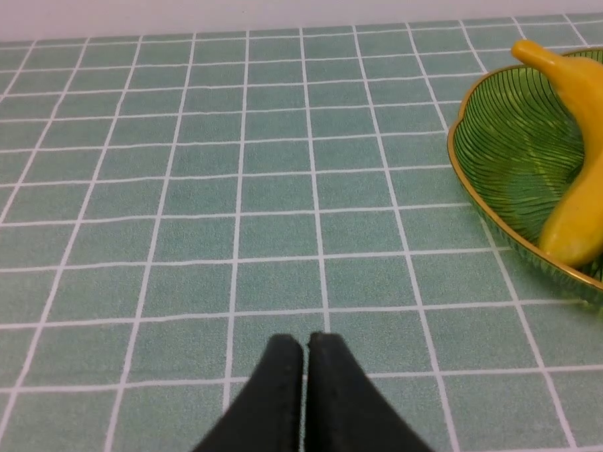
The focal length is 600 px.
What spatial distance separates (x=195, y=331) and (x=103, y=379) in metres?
0.046

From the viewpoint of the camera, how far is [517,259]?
31.7 centimetres

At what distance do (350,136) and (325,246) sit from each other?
0.359 feet

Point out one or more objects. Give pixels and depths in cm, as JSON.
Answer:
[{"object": "plate", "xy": [502, 135], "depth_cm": 37.9}]

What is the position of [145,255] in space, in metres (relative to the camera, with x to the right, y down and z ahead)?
(-0.084, 0.016, 0.324)

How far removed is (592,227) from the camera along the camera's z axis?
290mm

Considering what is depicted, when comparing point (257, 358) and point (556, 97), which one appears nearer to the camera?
point (257, 358)

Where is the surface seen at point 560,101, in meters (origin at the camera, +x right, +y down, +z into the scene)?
(0.167, -0.080, 0.391)

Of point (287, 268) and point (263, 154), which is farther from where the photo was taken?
point (263, 154)

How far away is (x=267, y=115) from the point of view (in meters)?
0.428

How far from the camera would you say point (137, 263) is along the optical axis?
0.320 meters

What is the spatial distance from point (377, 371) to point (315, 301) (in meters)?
0.049

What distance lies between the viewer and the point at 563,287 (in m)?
0.276

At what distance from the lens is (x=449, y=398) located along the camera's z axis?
256 mm

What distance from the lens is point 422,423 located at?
0.813 feet

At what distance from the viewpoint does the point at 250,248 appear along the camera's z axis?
0.327 metres

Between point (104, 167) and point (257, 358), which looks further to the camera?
point (104, 167)

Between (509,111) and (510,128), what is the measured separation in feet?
0.037
